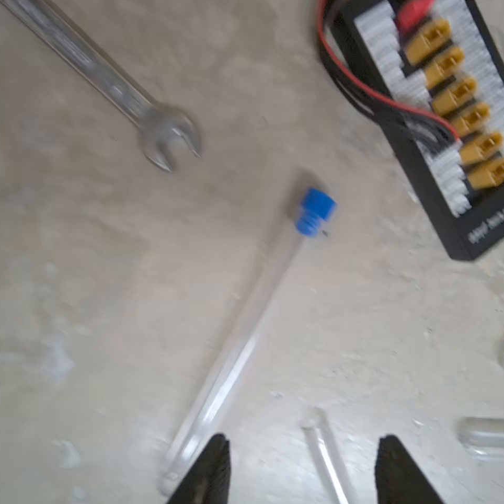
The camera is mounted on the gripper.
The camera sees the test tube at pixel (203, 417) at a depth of 7.4 inches.
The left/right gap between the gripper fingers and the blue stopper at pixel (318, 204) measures 0.3 inches to the right.
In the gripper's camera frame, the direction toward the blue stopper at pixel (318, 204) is up.
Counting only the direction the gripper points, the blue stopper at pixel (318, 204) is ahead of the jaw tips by 4.4 inches.
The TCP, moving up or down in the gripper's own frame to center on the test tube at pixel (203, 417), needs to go 2.7 inches down.
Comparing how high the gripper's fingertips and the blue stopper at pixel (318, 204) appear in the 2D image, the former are lower.
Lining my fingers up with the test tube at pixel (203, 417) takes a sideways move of 2.1 inches to the left.
